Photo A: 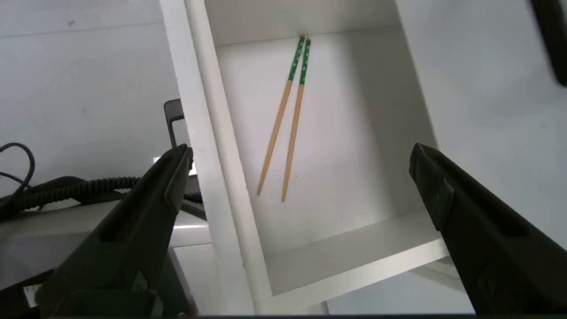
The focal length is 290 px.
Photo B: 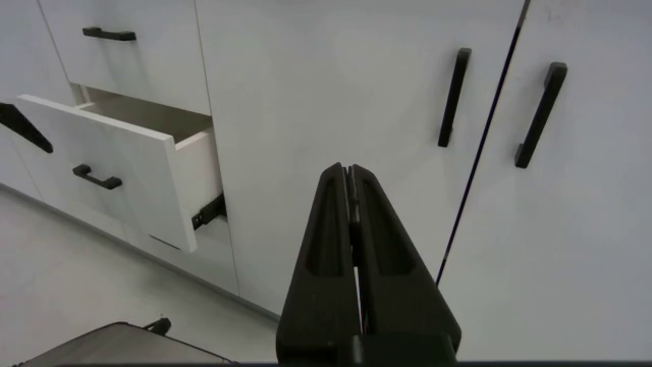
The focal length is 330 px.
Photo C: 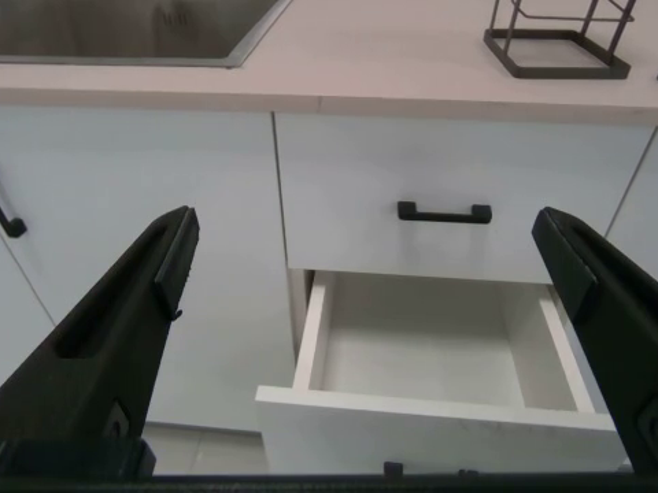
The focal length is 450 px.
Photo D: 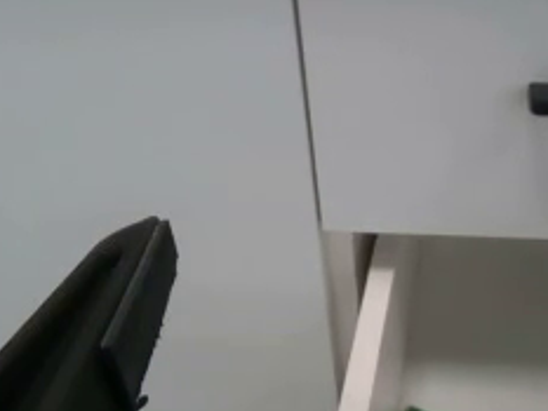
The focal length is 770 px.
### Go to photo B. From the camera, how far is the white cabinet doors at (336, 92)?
441 mm

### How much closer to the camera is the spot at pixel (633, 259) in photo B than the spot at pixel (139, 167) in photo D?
152 mm

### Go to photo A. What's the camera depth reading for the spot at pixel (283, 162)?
398 mm

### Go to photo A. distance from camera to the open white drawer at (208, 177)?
203 mm

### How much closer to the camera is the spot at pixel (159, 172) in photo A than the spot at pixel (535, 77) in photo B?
245 mm

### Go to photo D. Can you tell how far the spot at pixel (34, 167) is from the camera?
571 mm

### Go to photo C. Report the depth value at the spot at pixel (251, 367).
725 mm

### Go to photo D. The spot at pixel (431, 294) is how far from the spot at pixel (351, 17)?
335 mm

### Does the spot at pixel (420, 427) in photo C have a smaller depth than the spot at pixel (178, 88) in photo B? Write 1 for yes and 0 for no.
1

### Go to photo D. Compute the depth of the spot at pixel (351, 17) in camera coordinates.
462 mm

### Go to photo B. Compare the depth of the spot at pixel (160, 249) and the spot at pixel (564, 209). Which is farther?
the spot at pixel (160, 249)

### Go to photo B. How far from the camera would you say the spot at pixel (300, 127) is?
491 mm

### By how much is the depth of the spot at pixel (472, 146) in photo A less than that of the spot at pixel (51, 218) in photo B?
871 mm

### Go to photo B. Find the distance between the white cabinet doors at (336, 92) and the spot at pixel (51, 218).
1136 mm

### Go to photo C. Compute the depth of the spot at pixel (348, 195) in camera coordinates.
518 mm

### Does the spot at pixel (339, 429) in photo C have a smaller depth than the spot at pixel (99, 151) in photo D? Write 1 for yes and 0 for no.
1

